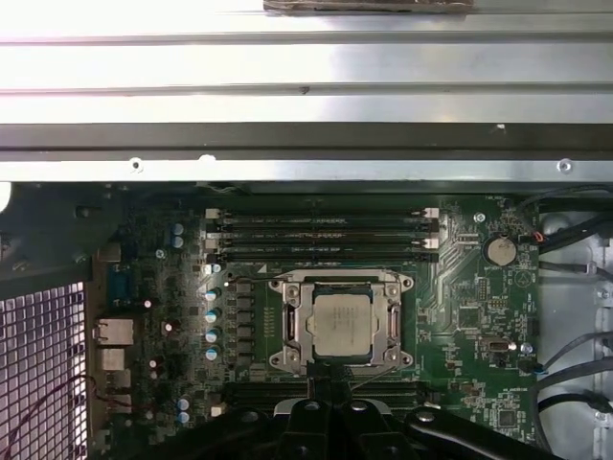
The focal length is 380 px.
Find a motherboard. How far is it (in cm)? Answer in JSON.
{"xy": [237, 291], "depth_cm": 27.1}
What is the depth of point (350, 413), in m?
0.11
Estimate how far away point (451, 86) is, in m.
0.30
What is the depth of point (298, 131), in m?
0.12
